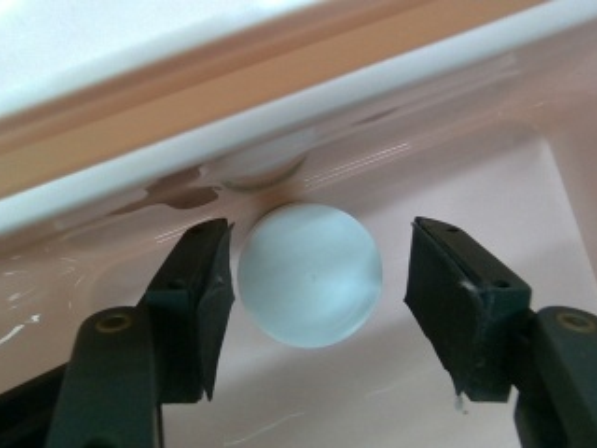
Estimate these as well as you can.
Prompt: between point 303,210 and point 73,232 which is further from camera
Response: point 73,232

Prompt: From this vantage point, how far off is point 92,424 in cm?
Response: 4.9

Prompt: Point 90,47 — depth in cm?
Response: 15.1

Prompt: How far off is point 34,411 from whoever took this picture in cm?
Response: 6.1

Prompt: I'd like to know the distance between point 303,210 and point 73,232. (Unit: cm)
Response: 9.7

Prompt: Is the separation between point 435,189 and the camera under 40 cm? Write 1 for yes and 0 for no.
Response: 1

Prompt: Find the distance between point 68,40 and the camera. (Unit: cm)
Response: 15.0

Prompt: how far apart point 34,411 and point 90,47
(Unit: cm)
Response: 13.8

